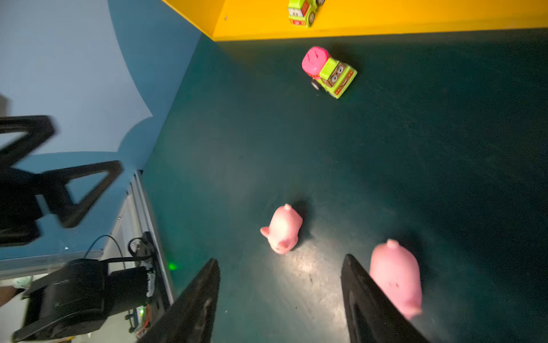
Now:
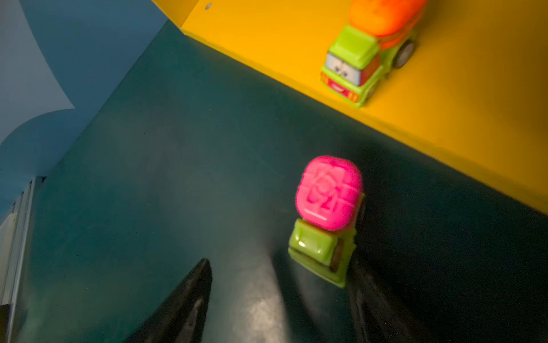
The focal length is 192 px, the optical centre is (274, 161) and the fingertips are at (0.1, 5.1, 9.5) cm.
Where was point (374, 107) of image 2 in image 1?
[315, 24]
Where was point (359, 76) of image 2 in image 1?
[301, 11]
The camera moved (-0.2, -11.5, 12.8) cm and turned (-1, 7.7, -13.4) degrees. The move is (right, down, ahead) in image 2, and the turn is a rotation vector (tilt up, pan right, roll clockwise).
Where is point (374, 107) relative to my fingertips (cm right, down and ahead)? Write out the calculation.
Same point in image 1: (315, 24)
Lens distortion: small, but non-square pixels can throw off triangulation
Depth by eye ≈ 10.4 cm
Right of the camera ≈ 5.4 cm
Down from the camera ≈ -2.7 cm
Offset = (right, down, depth) - fingertips = (5.4, -2.7, 10.4) - (0.1, 5.1, 9.5) = (5.3, -7.8, 0.9) cm
Is that point where the fingertips would close? no
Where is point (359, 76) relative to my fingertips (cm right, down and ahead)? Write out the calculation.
Same point in image 1: (301, 11)
Lens distortion: small, but non-square pixels can throw off triangulation
Depth by eye ≈ 9.0 cm
Right of the camera ≈ 4.0 cm
Down from the camera ≈ -3.7 cm
Offset = (right, down, depth) - fingertips = (4.0, -3.7, 9.0) - (0.1, 5.1, 9.5) = (3.9, -8.8, -0.5) cm
Is that point where the fingertips would close? no
